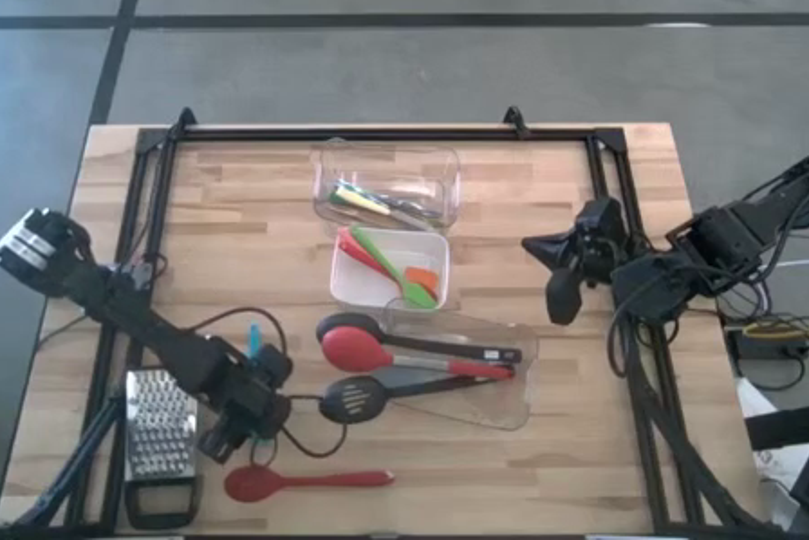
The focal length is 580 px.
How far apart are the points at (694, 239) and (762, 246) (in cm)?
6.3
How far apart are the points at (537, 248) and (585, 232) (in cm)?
10.1
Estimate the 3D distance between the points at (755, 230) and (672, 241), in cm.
8.5
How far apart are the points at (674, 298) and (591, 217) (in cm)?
12.7
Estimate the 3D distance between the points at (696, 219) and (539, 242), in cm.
18.6
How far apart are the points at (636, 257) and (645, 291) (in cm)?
8.8
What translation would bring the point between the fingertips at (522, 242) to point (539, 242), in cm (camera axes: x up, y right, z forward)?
0.1, 1.5, -2.3
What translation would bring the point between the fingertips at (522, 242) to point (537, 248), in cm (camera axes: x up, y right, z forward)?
-0.6, 1.1, -2.8
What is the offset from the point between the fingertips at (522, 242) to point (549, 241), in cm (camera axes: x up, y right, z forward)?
0.4, 2.8, -2.6
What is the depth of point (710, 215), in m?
0.614
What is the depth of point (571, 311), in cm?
66.8
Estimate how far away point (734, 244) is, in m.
0.599
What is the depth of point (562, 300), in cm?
65.3
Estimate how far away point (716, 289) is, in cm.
59.3
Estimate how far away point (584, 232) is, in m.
0.650
